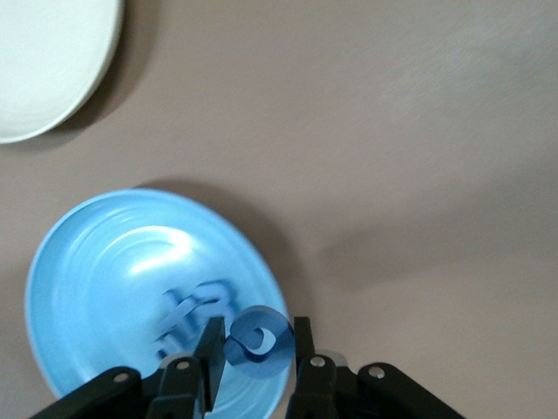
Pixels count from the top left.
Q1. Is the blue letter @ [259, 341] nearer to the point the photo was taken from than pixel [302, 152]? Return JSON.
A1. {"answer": true}

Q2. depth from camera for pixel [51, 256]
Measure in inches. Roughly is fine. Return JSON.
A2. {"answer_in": 10}

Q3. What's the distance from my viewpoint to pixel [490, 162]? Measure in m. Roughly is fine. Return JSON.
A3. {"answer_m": 0.21}

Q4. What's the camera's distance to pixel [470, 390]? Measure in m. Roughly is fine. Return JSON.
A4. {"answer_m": 0.23}

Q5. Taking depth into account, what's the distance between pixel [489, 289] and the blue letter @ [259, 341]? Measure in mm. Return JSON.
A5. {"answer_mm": 158}

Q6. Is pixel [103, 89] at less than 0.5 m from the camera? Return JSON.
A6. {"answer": true}

